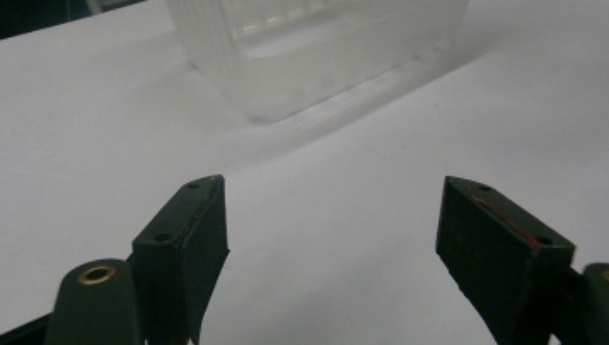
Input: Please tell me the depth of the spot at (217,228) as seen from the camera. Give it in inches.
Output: around 4 inches
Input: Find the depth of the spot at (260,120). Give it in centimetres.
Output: around 26 centimetres
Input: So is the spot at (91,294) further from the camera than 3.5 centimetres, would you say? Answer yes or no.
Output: yes
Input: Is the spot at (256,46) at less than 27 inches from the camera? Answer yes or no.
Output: yes
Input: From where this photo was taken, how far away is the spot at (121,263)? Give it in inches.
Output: around 3 inches
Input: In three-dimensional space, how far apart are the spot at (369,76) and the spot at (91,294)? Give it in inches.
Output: around 10 inches
